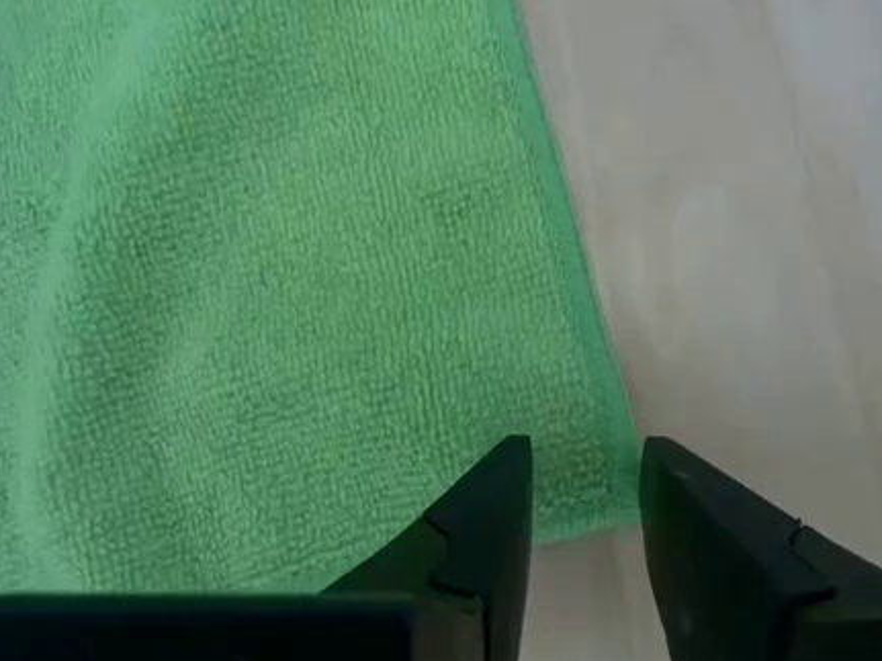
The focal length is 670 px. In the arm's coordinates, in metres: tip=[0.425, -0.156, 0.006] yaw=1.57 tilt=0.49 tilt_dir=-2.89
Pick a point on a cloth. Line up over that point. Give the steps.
Cloth: pixel (232, 299)
Going straight down, the gripper lands at: (590, 471)
Offset right in the picture ≈ -0.067 m
Offset up in the picture ≈ 0.032 m
Picture right, in the arm's axes = (cos(yaw), sin(yaw)) = (cos(1.57), sin(1.57)) = (0.001, 1.000)
Picture up, in the arm's axes = (-sin(yaw), cos(yaw)) = (-1.000, 0.001)
Move = offset right × picture right + offset up × picture up = -0.067 × (0.001, 1.000) + 0.032 × (-1.000, 0.001) = (-0.032, -0.067) m
New position = tip + move = (0.425, -0.156) + (-0.032, -0.067) = (0.393, -0.223) m
Length of the move = √((-0.032)² + (-0.067)²) = 0.074 m
Lined up before moving (within 0.02 m)? 0.074 ≥ 0.02, so no
